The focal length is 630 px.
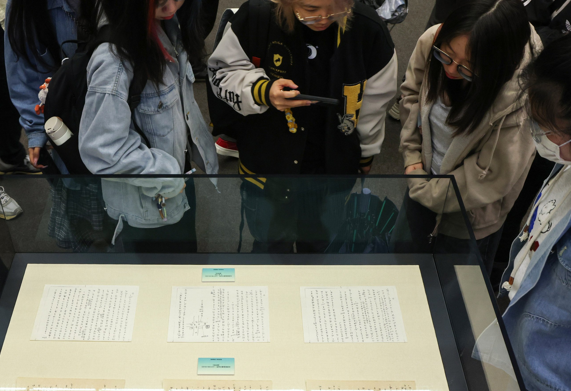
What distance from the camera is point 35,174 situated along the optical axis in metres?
1.82

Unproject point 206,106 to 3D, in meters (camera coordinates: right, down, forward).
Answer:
(-0.52, -0.58, 4.12)

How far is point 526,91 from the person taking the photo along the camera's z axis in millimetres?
1615

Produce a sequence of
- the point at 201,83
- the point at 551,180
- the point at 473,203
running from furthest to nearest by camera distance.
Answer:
the point at 201,83 → the point at 473,203 → the point at 551,180

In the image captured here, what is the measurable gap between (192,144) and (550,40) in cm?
125

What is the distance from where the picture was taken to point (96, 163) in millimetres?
1861

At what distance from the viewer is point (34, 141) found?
2.24m

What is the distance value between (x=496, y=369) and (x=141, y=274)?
100 cm

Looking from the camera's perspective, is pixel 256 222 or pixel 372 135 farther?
pixel 372 135

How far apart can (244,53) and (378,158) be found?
68.0 inches

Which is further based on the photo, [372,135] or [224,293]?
[372,135]

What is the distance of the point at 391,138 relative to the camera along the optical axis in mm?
3926

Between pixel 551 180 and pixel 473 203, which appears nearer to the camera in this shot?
pixel 551 180

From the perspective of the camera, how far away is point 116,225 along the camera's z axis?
1873 millimetres

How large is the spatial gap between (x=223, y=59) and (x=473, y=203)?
0.97 metres

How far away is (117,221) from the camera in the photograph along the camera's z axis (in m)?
1.87

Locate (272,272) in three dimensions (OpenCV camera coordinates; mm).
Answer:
(-39, 232, 1883)

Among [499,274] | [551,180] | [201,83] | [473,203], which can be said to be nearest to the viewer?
[551,180]

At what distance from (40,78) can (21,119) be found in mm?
175

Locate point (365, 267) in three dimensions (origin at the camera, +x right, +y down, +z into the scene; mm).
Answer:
(238, 217, 1906)

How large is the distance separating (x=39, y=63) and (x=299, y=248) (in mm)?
1221

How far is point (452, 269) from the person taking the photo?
184 cm

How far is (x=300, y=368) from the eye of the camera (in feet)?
5.15
